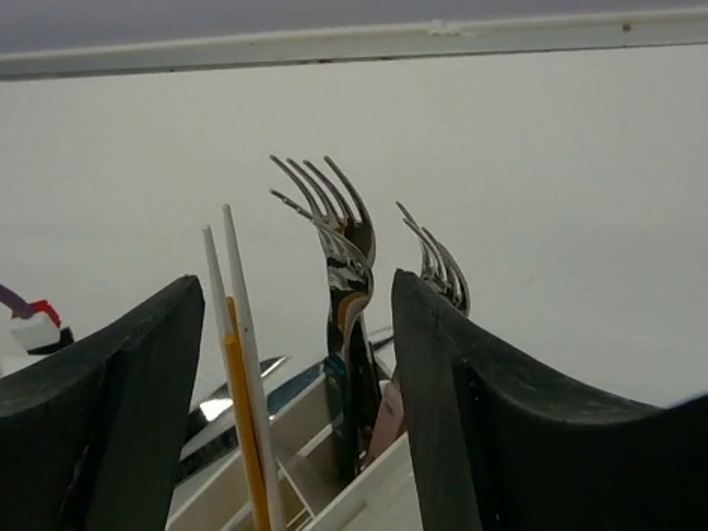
what sideways move puts the gripper in line with the chopsticks at <238, 357> in centimetres? Round it.
left by 2
Robot, how far are your fingertips from the forks at <338, 236> in centimetres? Round it.
7
